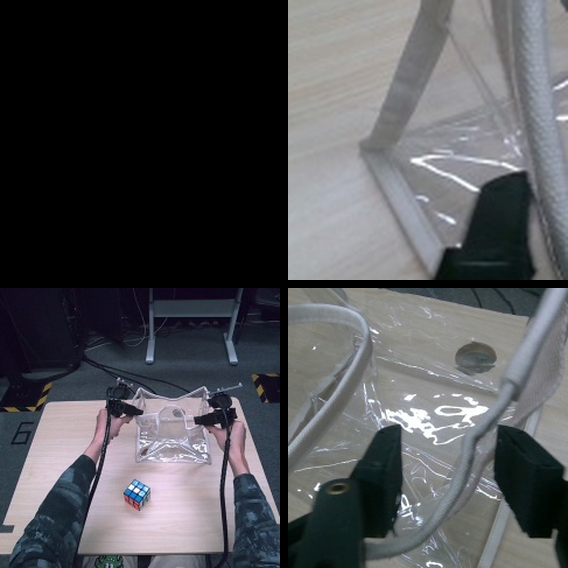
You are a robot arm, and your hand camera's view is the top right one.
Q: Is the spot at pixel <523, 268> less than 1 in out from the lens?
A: no
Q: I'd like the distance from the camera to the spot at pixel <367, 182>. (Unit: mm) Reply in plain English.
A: In camera coordinates, the spot at pixel <367, 182> has a depth of 251 mm.
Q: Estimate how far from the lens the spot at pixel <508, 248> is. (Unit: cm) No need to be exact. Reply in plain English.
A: The z-distance from the camera to the spot at pixel <508, 248> is 8 cm.
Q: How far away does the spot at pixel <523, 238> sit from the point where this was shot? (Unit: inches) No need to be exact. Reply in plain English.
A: Seen from the camera, the spot at pixel <523, 238> lies at a depth of 3 in.
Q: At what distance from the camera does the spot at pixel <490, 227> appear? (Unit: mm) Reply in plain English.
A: The camera is separated from the spot at pixel <490, 227> by 85 mm.
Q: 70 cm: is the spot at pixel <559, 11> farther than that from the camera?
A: no
